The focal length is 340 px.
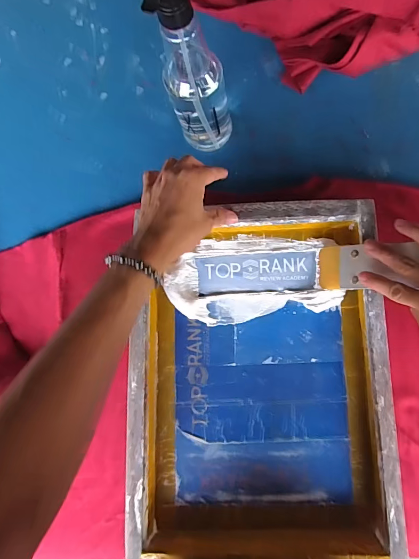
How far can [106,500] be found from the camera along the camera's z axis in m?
0.430

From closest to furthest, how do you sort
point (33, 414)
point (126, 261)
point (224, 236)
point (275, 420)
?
point (33, 414) < point (126, 261) < point (275, 420) < point (224, 236)

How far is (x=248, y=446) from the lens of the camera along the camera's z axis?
0.411 m

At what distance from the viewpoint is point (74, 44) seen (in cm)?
53.2

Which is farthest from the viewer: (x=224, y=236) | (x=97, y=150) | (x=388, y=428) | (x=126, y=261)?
(x=97, y=150)

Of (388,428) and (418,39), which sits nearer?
(388,428)

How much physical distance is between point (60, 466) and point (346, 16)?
579 mm

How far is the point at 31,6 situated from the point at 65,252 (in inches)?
15.97

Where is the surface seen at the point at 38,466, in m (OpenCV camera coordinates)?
(-0.106, 0.118, 0.236)

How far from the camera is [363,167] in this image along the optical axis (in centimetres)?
43.5

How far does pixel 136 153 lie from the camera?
499mm

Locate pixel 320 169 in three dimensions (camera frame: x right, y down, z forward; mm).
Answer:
(154, -150, 451)

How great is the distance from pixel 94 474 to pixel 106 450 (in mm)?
28

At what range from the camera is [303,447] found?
402mm

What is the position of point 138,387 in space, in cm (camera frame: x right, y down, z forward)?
(-7.7, 12.2, 40.7)

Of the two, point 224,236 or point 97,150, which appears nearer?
point 224,236

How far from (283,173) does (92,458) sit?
43.4cm

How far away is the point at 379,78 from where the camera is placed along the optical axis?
44.3cm

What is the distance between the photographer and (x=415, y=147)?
42.7 centimetres

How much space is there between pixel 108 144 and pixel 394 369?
48.7 cm

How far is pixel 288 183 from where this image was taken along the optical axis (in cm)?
45.5

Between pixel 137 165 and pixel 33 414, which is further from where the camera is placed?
pixel 137 165

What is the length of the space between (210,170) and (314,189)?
15.4 centimetres
